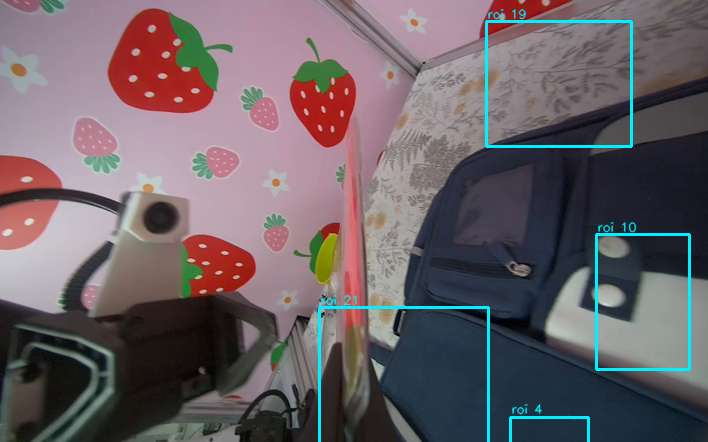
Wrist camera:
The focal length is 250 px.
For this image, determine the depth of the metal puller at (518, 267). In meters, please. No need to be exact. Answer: Depth: 0.22 m.
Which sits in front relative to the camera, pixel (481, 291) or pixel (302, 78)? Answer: Pixel (481, 291), I think.
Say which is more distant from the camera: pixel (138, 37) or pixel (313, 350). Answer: Pixel (313, 350) is deeper.
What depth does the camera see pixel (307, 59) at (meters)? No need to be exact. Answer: 0.57 m, roughly.
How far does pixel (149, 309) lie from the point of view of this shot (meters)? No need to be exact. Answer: It's about 0.17 m away.
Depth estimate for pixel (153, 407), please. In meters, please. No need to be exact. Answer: Approximately 0.15 m.
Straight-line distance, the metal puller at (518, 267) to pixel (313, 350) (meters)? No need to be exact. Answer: Roughly 0.52 m.
